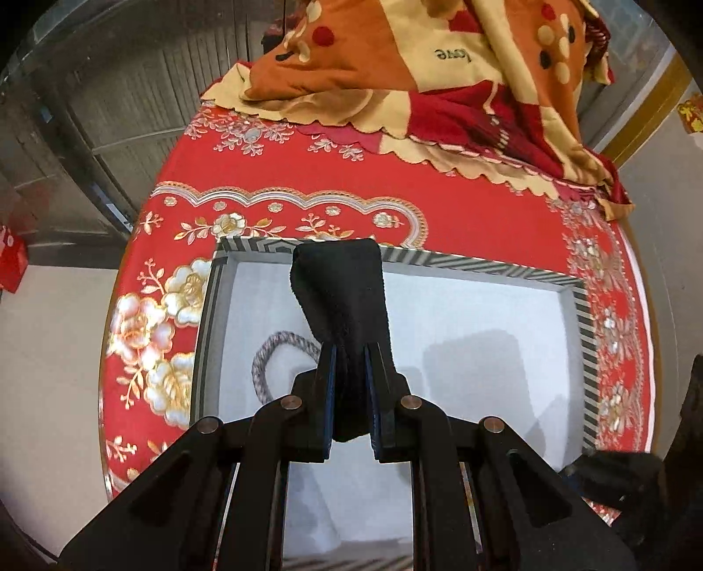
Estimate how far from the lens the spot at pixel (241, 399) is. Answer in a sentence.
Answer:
The distance from the camera to the spot at pixel (241, 399) comes out to 16.3 cm.
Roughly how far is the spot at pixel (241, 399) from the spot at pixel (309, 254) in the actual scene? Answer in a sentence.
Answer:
The distance of the spot at pixel (241, 399) from the spot at pixel (309, 254) is about 10.9 cm.
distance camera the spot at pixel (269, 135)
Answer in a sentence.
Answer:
The spot at pixel (269, 135) sits 25.3 cm from the camera.
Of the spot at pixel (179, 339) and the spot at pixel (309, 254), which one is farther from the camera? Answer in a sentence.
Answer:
Looking at the spot at pixel (309, 254) and the spot at pixel (179, 339), the one further back is the spot at pixel (179, 339).
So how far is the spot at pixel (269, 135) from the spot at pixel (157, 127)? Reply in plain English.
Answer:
Straight-line distance, the spot at pixel (269, 135) to the spot at pixel (157, 127): 57.1 cm.
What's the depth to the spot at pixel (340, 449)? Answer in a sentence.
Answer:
The range from the camera to the spot at pixel (340, 449) is 16.0 cm.
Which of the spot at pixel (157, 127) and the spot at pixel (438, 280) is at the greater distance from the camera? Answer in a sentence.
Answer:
As for the spot at pixel (157, 127) and the spot at pixel (438, 280), the farther away is the spot at pixel (157, 127).
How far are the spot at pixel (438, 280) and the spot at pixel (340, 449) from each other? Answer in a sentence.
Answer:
Measured in 3D, the distance from the spot at pixel (438, 280) to the spot at pixel (340, 449) is 14.9 cm.
